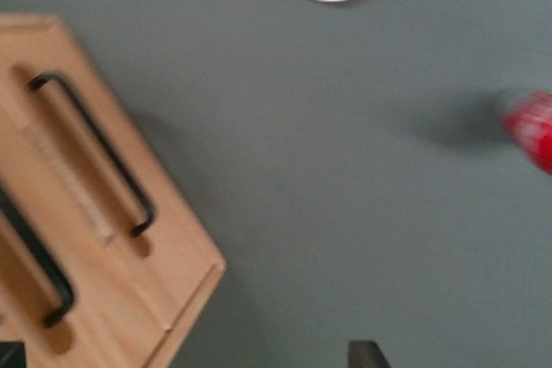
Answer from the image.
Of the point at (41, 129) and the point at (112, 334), the point at (41, 129) is lower.
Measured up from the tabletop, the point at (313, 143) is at 0.0 centimeters.
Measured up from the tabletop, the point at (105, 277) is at 20.0 centimeters.
